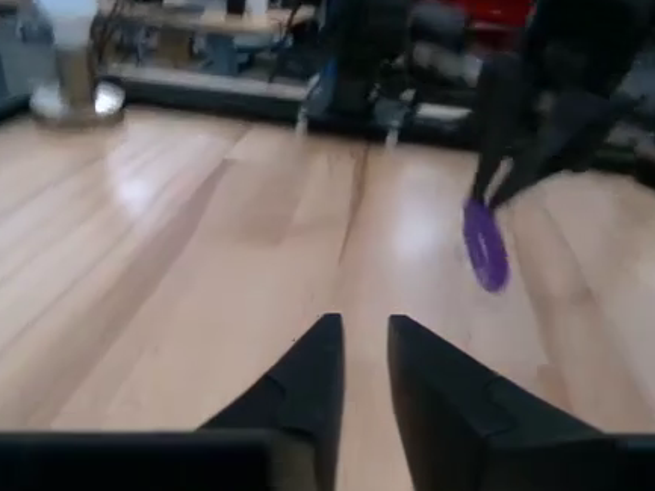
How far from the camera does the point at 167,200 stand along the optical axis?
417 millimetres

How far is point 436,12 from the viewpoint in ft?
0.940

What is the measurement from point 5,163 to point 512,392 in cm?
50.9

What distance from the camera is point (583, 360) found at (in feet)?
0.953

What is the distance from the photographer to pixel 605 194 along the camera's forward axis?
52.2 centimetres

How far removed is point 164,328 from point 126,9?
183.4 centimetres

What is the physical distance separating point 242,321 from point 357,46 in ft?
1.214

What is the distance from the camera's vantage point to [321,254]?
365 millimetres

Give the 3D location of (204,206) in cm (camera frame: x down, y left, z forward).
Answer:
(-3.3, 10.3, 41.2)

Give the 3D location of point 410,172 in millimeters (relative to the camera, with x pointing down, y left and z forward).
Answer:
(-76, -87, 517)

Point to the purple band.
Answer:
(486,250)

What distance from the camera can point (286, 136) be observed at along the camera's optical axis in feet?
1.905

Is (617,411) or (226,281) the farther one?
(226,281)

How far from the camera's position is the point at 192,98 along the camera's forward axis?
0.623 meters

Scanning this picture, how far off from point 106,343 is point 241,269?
10.2 cm

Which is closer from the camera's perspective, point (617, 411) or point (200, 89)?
point (617, 411)

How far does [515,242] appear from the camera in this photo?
0.410 meters

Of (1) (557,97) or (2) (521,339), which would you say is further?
(2) (521,339)
